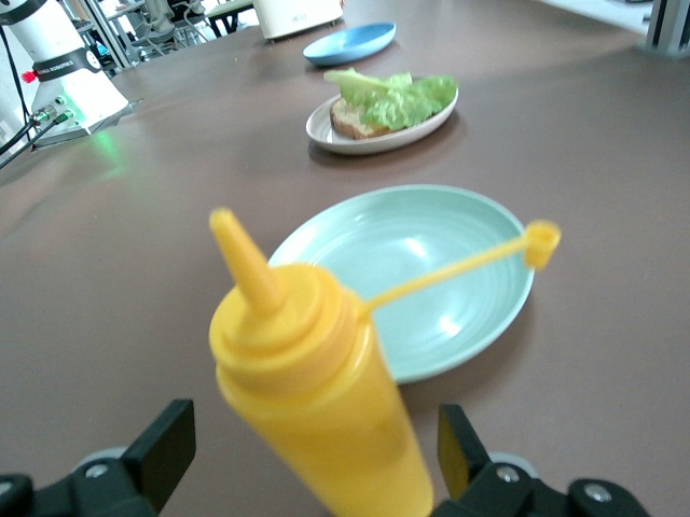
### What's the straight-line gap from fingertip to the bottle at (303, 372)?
approx 0.075 meters

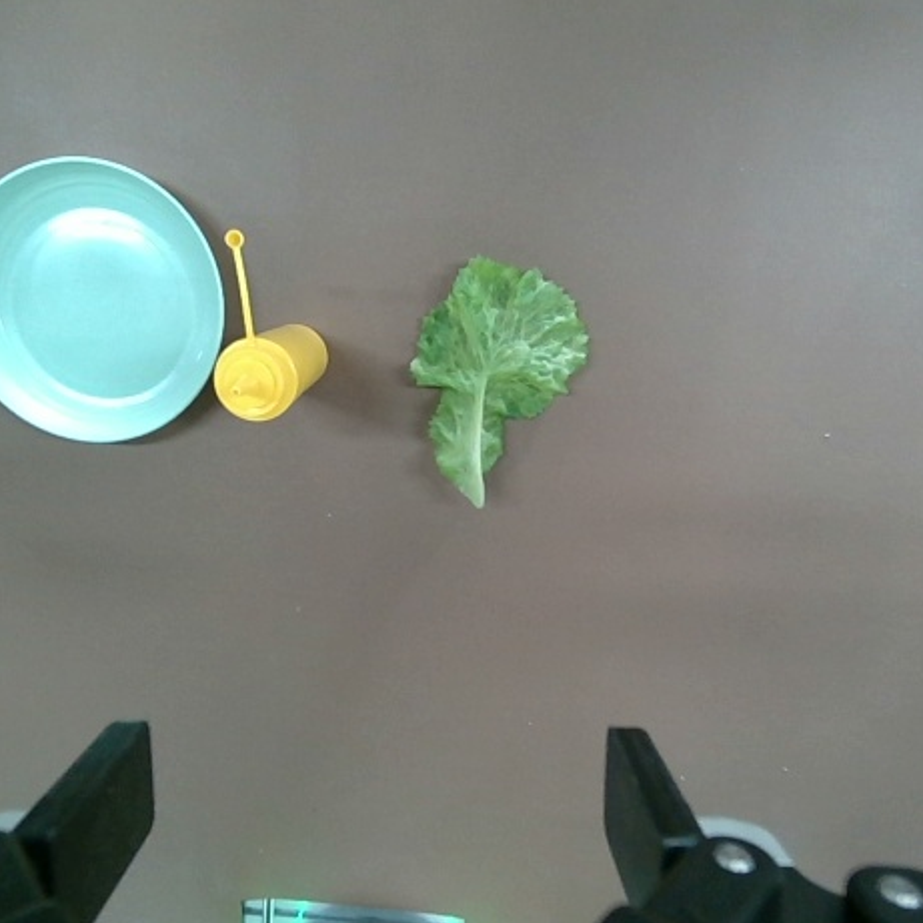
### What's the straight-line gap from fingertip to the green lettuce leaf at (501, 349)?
approx 0.417 meters

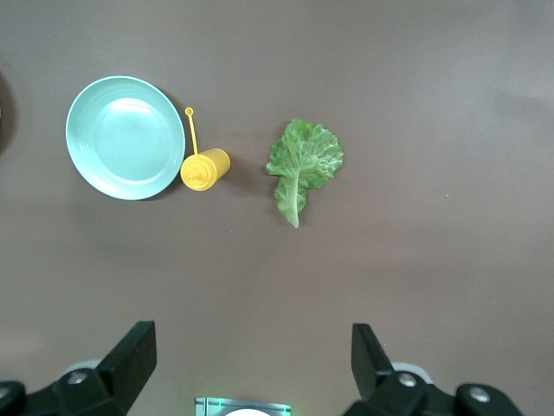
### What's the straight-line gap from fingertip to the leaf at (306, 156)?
approx 0.417 meters

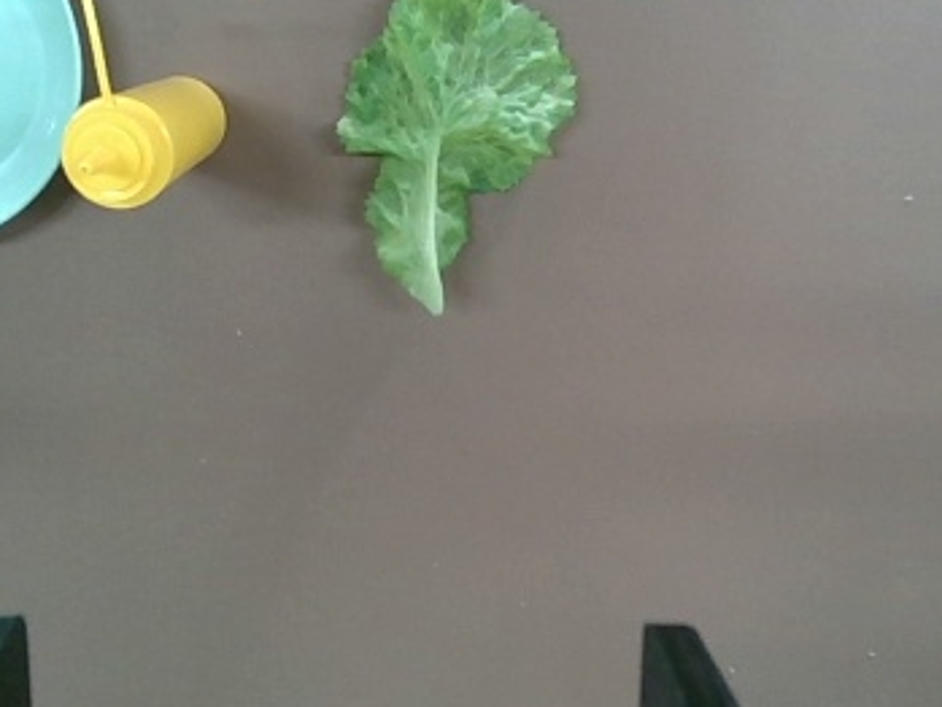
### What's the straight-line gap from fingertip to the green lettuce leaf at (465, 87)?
approx 0.417 meters

